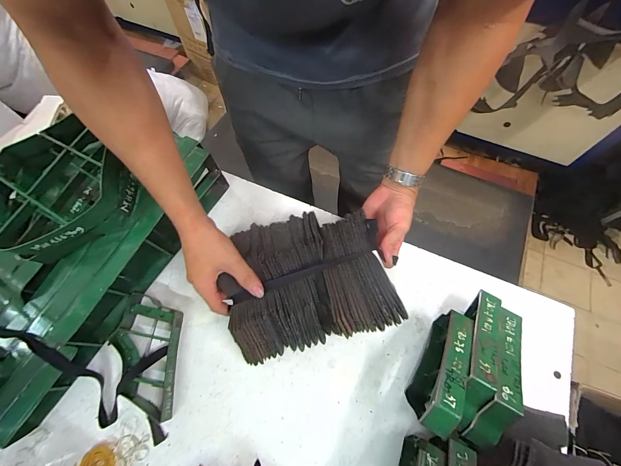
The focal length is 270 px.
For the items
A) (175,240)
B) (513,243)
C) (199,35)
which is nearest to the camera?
(175,240)

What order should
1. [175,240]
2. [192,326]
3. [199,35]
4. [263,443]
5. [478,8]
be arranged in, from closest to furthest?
[478,8] < [263,443] < [192,326] < [175,240] < [199,35]

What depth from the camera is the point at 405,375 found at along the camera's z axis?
414 millimetres

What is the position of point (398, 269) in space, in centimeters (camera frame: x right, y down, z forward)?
(16.0, 6.7, 48.9)

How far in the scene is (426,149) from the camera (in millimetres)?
386

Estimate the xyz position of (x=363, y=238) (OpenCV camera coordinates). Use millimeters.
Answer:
(76, 8, 386)

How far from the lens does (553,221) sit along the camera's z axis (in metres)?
1.401

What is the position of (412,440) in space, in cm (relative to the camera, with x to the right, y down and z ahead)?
(14.2, 29.0, 37.6)

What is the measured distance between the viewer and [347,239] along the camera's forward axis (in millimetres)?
389

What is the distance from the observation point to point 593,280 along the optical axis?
1295 millimetres

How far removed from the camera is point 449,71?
31.6 cm

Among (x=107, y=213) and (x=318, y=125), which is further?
(x=318, y=125)

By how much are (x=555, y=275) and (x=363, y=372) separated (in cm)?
140.8

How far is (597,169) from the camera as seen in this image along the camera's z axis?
1.401 metres

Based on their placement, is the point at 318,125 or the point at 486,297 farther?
the point at 318,125

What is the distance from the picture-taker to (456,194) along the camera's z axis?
1287 mm

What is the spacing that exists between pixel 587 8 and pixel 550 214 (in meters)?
1.013

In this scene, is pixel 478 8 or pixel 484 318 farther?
pixel 484 318

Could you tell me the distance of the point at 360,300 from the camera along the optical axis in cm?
35.5

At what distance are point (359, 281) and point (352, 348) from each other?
136 millimetres

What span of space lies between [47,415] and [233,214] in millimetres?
415

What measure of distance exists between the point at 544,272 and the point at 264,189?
1479 millimetres

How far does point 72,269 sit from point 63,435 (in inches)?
9.59
